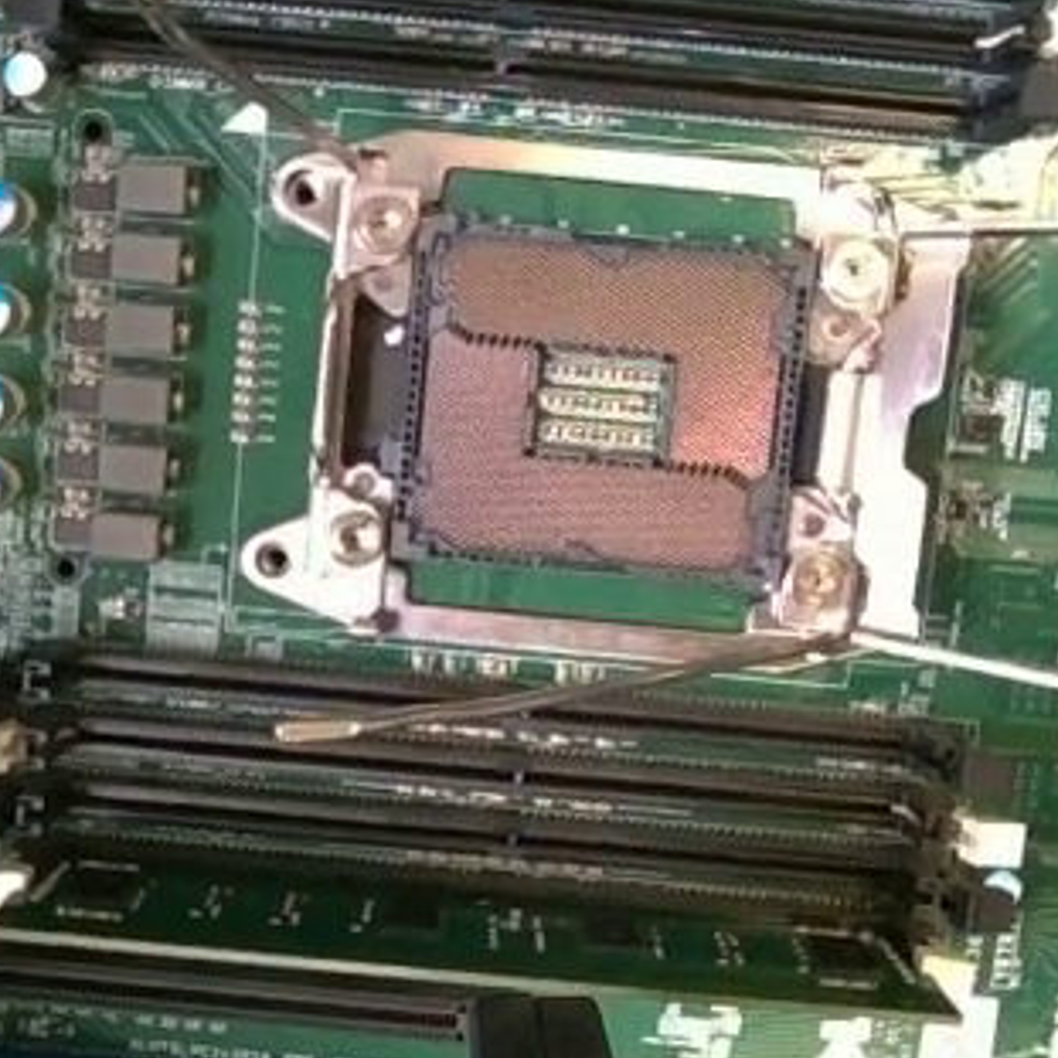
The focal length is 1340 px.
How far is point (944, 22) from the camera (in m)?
0.193
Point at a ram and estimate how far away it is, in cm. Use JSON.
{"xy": [474, 906], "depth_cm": 20.3}
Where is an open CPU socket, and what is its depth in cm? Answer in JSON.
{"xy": [597, 386], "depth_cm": 20.4}
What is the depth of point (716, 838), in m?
0.208
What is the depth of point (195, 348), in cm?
20.4
